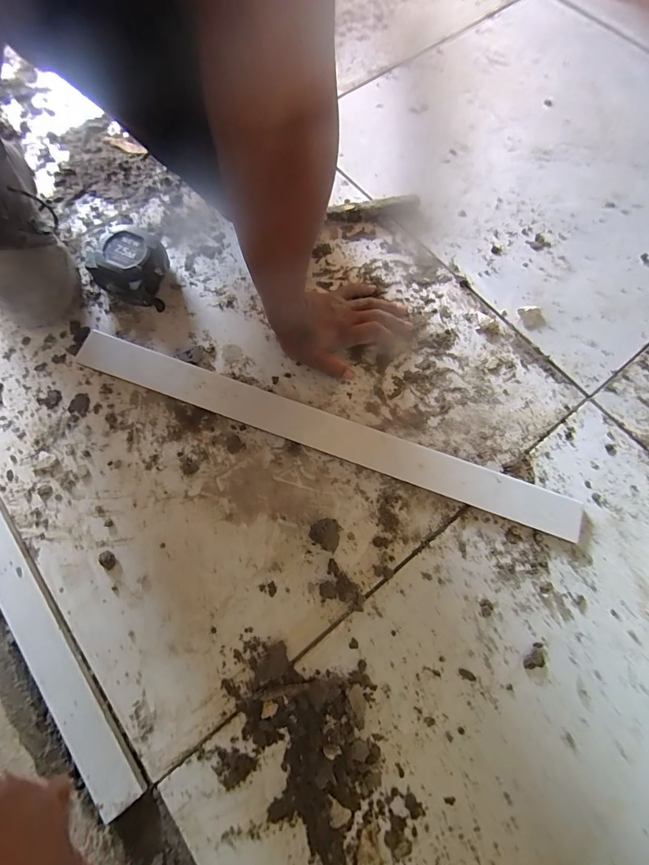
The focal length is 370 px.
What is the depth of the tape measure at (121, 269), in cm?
47.7
